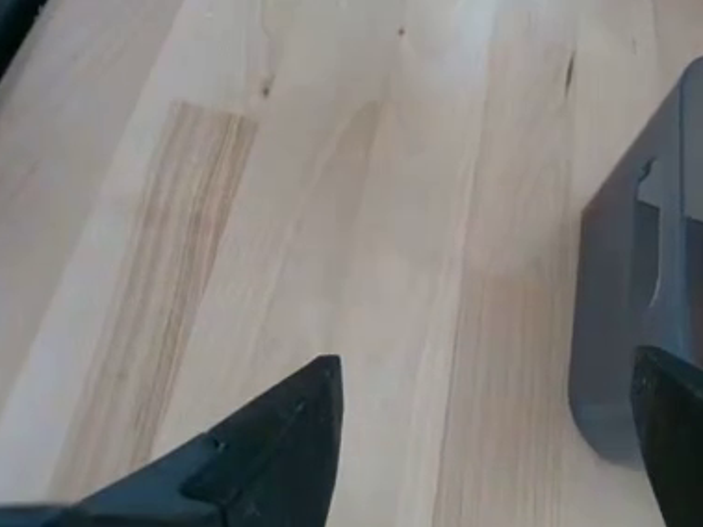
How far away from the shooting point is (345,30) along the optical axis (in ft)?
0.93

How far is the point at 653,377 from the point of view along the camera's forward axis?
92mm

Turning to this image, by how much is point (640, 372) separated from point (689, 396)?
15 millimetres

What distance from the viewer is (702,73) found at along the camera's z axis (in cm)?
20.2

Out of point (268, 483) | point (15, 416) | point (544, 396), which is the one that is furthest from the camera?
point (544, 396)

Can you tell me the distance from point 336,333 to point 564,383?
0.09 metres

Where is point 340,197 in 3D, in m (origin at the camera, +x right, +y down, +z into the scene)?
(-0.004, -0.026, 0.246)

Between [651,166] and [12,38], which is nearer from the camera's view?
[651,166]

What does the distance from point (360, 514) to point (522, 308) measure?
0.10 m

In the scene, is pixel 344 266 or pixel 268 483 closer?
pixel 268 483

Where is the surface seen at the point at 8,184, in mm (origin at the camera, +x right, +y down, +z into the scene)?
(-119, -27, 227)

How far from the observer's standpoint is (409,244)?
24.2cm

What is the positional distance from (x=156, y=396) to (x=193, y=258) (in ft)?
0.17

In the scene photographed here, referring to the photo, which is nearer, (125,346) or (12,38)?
(125,346)

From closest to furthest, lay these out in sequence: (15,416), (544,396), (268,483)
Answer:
(268,483)
(15,416)
(544,396)

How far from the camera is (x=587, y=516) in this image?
0.20 m

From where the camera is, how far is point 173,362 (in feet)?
0.68

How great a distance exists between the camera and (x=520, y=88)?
289 millimetres

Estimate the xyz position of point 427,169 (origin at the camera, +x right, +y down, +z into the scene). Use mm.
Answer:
(33, -40, 258)

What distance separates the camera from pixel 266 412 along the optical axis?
82mm

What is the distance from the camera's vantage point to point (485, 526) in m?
0.20

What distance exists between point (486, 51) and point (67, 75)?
0.18m

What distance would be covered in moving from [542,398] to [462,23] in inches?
7.41
